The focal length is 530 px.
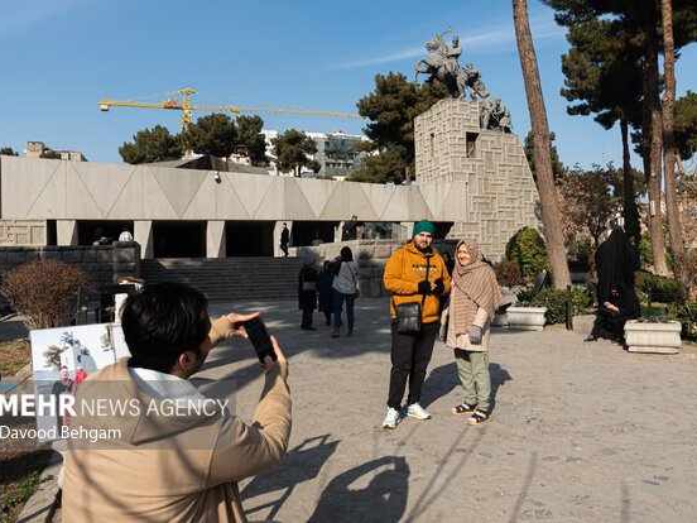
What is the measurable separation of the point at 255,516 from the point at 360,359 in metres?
4.51

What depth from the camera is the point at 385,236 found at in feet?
82.9

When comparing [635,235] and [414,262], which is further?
[635,235]

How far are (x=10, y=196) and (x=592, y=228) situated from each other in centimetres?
3308

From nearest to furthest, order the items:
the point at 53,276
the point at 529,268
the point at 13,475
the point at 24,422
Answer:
the point at 24,422 < the point at 13,475 < the point at 53,276 < the point at 529,268

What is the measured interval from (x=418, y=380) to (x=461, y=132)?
22727 mm

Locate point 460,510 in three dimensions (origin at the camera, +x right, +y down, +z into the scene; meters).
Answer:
(0.68, 1.52, 3.21)

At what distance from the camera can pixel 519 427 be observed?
15.4 ft

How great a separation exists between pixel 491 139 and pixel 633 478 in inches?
982

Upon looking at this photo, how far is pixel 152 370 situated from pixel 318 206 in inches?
986

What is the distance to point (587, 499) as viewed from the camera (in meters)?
3.31

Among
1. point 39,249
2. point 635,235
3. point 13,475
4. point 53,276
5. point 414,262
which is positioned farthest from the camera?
point 635,235

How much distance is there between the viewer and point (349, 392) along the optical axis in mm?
5922

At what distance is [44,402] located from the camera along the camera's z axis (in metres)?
2.72

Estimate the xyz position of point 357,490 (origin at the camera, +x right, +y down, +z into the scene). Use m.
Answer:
(0.06, 1.53, 3.52)

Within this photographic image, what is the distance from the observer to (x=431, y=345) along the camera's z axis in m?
4.90

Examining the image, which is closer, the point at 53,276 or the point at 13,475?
the point at 13,475

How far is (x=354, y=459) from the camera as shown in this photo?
4028 millimetres

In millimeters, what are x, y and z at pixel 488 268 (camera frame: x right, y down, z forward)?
(1317, 65, 4968)

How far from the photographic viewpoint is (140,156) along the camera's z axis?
51764mm

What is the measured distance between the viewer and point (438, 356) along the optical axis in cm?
794

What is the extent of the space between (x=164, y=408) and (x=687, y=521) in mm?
3180

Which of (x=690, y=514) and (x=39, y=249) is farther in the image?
(x=39, y=249)
